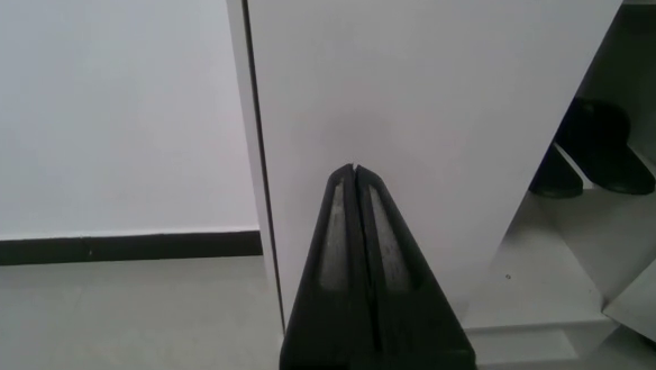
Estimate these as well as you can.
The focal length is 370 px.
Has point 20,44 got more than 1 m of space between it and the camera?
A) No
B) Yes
A) No

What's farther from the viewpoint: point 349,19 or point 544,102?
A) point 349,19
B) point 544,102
B) point 544,102

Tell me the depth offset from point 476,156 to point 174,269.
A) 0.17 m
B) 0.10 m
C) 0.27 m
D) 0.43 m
D) 0.43 m

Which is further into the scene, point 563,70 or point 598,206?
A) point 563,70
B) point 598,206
B) point 598,206

